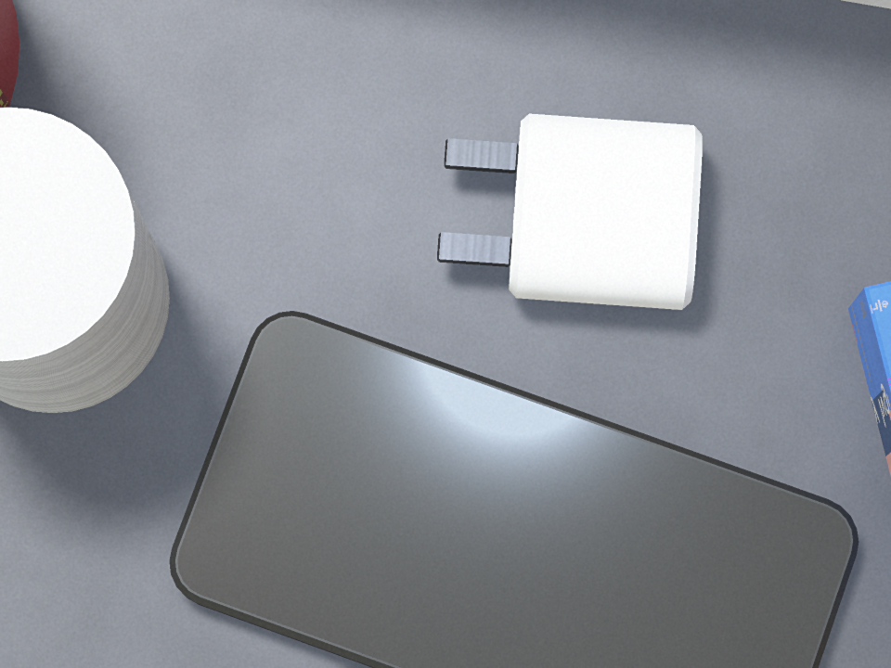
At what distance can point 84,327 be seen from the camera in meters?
0.617

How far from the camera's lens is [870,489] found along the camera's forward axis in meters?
0.690

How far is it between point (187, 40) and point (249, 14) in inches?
0.62

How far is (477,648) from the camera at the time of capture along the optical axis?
676mm

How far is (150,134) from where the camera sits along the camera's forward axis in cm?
70.3

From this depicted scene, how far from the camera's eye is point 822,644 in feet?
2.219

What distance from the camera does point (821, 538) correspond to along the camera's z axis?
679mm

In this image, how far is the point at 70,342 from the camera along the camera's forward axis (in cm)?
61.7

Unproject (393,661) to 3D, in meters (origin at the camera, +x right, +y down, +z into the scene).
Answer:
(-0.012, 0.074, 0.675)

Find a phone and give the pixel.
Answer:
[490,523]

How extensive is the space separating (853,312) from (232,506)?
0.149m

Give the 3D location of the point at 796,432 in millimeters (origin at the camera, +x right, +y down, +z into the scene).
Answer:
(81, 23, 692)

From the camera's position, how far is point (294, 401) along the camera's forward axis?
0.685 meters

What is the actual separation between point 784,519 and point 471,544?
2.80 inches

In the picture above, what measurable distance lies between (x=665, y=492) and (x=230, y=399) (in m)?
0.101
